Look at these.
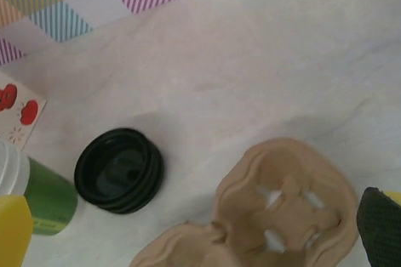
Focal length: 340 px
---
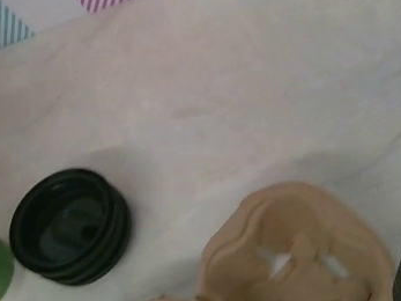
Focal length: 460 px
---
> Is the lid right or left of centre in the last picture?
left
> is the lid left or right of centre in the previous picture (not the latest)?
left
